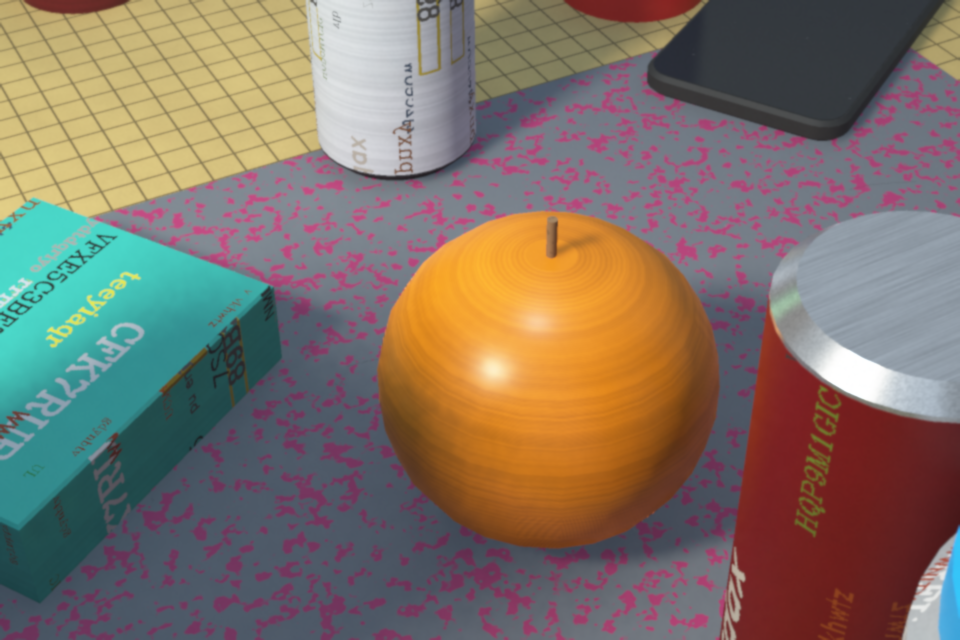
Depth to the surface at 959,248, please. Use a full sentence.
The camera is separated from the surface at 959,248 by 27 centimeters.

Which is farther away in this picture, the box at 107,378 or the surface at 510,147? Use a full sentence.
Given the box at 107,378 and the surface at 510,147, the farther one from the lens is the surface at 510,147.

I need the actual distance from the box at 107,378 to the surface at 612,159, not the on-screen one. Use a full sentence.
The box at 107,378 and the surface at 612,159 are 20 centimeters apart.

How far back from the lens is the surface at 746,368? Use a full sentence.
The distance from the camera to the surface at 746,368 is 45 centimeters.

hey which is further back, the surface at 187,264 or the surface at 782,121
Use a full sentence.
Between the surface at 782,121 and the surface at 187,264, the one that lies farther from the camera is the surface at 782,121.

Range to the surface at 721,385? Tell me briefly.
The scene depth at the surface at 721,385 is 44 centimeters.

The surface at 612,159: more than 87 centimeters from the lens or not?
No

